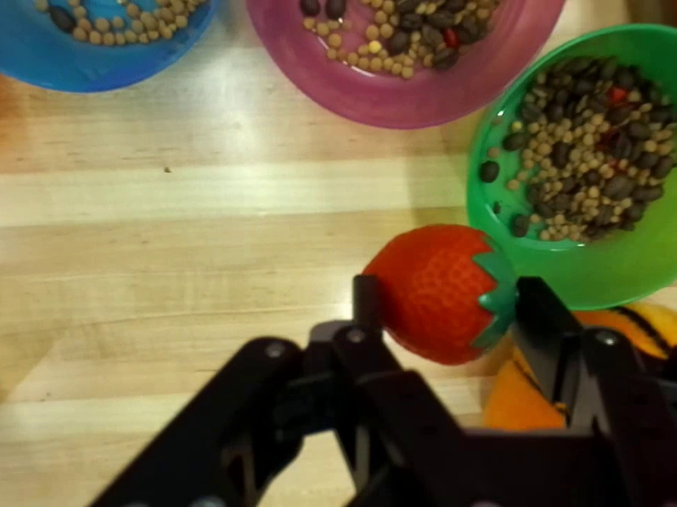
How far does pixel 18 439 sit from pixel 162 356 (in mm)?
104

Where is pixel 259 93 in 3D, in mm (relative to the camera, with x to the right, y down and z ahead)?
(-36, -73, 239)

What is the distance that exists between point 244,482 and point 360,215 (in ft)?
0.590

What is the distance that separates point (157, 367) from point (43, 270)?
78 millimetres

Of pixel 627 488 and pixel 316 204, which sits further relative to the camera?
pixel 316 204

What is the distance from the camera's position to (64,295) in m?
0.275

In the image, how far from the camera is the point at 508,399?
246 mm

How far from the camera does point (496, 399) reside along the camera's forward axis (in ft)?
0.841

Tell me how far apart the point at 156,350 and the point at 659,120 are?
275mm

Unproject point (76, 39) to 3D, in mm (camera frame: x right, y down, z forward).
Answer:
(-113, -93, 228)

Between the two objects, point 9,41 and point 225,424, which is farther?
point 9,41

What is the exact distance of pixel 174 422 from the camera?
3.69 inches

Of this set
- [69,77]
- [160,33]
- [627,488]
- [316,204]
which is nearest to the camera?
[627,488]

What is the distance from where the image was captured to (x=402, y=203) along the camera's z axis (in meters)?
0.258

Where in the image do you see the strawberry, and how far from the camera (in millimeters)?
(434, 296), 148 millimeters

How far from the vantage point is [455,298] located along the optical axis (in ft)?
0.483

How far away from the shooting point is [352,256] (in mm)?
269

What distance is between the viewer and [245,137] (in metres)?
0.246
